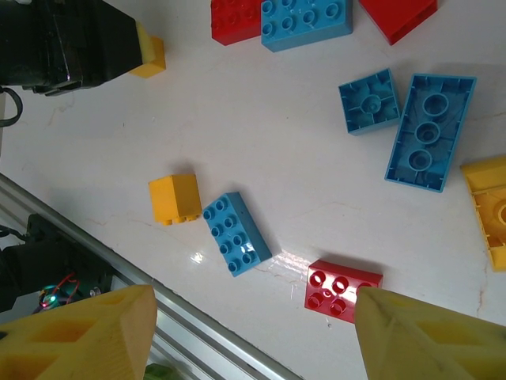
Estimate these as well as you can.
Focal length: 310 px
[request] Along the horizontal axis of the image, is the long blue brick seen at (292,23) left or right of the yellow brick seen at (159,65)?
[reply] right
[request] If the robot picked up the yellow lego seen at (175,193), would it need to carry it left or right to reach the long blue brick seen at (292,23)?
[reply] right
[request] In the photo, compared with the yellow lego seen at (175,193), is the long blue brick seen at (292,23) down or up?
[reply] up
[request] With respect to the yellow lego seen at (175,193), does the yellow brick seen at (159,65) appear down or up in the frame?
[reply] up
